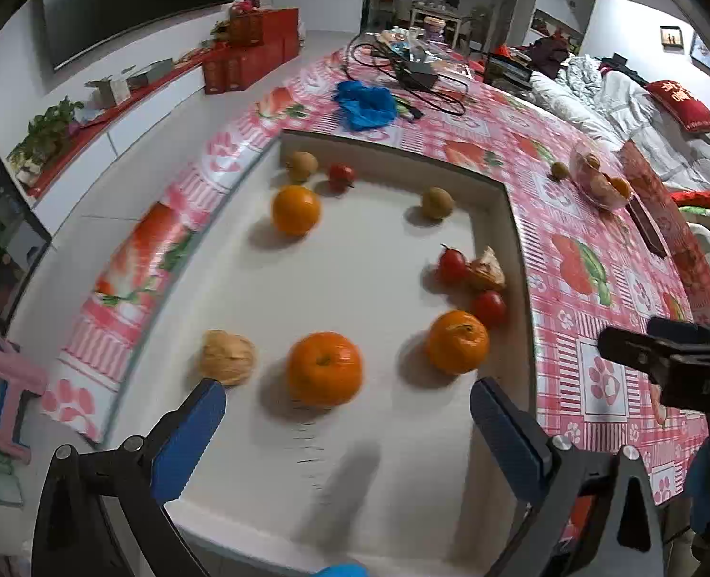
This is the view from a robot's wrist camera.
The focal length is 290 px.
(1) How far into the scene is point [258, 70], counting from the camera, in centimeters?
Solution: Close to 167.3 cm.
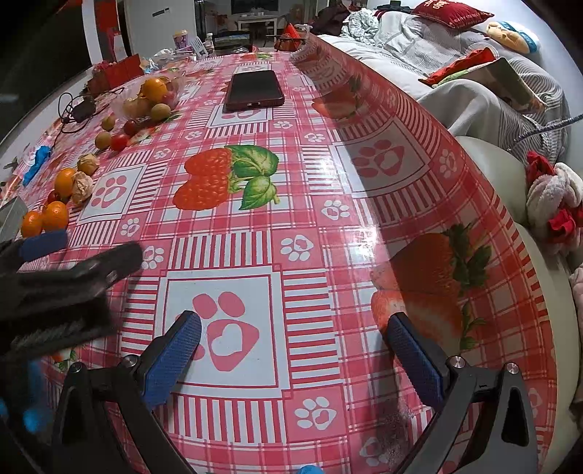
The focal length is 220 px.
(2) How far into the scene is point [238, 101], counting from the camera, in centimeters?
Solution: Close to 22.6 cm.
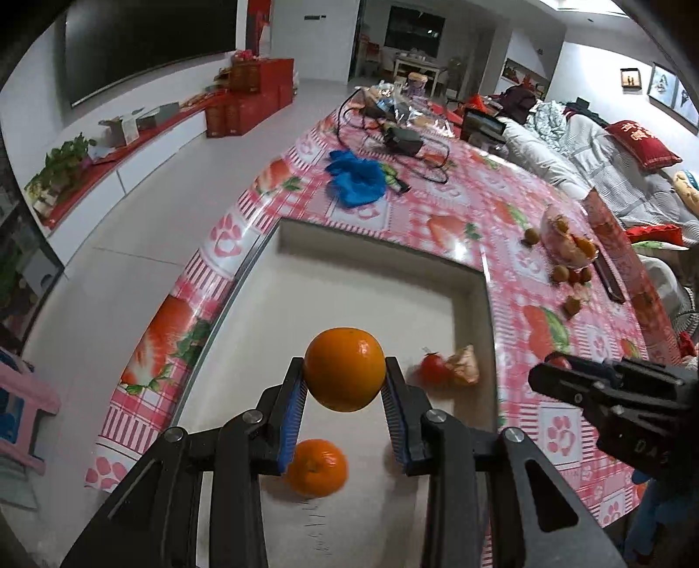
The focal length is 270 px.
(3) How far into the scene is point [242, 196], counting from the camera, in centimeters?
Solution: Close to 25.5 cm.
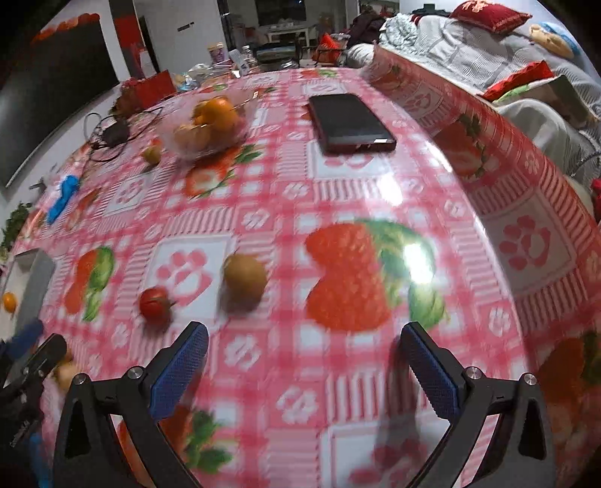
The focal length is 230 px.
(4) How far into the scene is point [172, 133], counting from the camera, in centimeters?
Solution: Close to 18.8 cm.
